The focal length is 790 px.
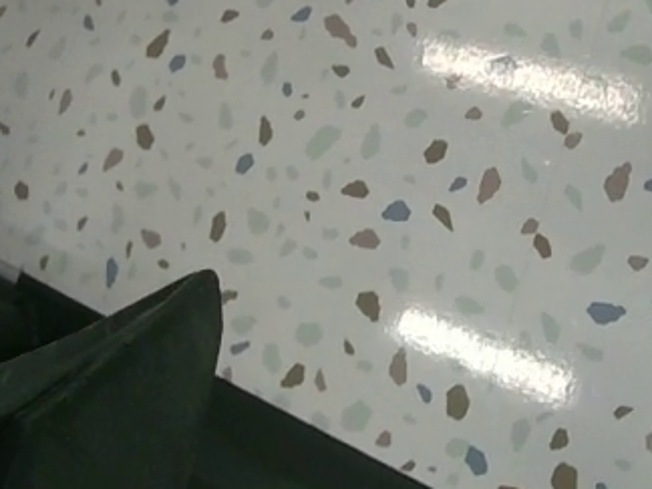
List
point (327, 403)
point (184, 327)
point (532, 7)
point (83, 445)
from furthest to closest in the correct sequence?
1. point (327, 403)
2. point (532, 7)
3. point (184, 327)
4. point (83, 445)

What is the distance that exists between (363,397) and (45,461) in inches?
15.14

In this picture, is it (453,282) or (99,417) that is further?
(453,282)

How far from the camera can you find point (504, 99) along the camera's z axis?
0.426 m

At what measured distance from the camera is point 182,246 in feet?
1.833

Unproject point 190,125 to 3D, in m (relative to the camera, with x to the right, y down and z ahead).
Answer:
(-0.092, -0.082, 0.563)

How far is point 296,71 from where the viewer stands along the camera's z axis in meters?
0.512

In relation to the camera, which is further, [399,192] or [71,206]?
[71,206]

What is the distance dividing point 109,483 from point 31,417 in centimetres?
2.4

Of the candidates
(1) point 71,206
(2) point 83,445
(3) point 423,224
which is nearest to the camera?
(2) point 83,445

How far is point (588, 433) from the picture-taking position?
38.9cm

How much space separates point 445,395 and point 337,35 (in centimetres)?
22.9

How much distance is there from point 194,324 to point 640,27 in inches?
12.96

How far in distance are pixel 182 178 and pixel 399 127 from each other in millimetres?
173

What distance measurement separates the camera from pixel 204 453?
1.740ft

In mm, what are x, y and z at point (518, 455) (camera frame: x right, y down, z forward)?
(101, 111, 411)

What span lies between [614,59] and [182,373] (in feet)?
1.081

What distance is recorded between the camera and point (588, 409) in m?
0.390

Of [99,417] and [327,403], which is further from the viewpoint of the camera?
[327,403]

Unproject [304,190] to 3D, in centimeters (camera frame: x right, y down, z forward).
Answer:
(-1.2, -3.4, 50.2)

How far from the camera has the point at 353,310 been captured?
18.73 inches

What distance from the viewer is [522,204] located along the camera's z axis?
41.7cm

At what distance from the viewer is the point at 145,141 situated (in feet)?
1.921
